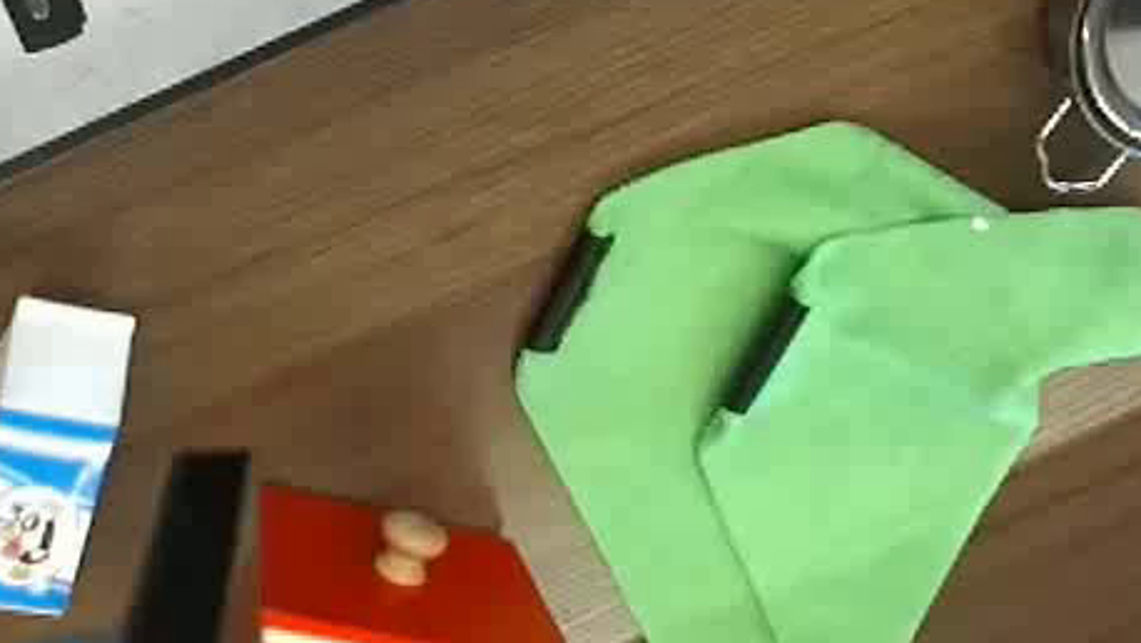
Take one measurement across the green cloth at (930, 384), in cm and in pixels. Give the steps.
Real span ≈ 18.9 cm
Edges: (757, 597), (1074, 209)
Span in the image = √((1074 - 757)² + (597 - 209)²) = 501 px
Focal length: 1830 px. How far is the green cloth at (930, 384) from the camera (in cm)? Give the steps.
Distance from the camera = focal length · real span / span in the image = 1830 · 18.9 / 501 = 69.0 cm
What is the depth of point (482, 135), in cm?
60.9
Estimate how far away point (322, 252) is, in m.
0.62
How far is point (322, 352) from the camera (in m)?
0.63
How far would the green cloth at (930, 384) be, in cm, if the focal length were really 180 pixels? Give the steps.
Distance from the camera = focal length · real span / span in the image = 180 · 18.9 / 501 = 6.8 cm
